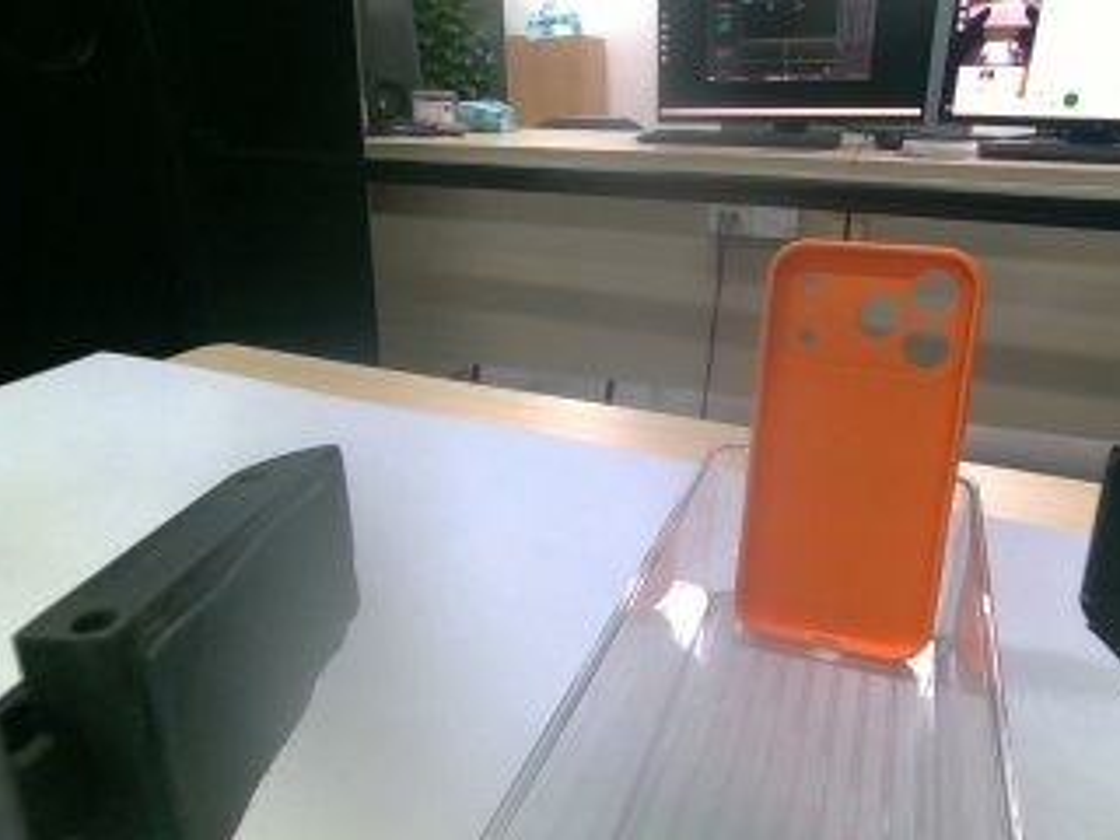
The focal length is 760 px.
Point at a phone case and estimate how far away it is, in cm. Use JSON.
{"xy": [876, 306], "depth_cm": 27.8}
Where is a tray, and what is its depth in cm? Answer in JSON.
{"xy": [726, 733], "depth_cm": 26.0}
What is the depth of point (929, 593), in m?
0.284
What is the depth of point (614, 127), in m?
1.996
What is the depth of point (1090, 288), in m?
1.322
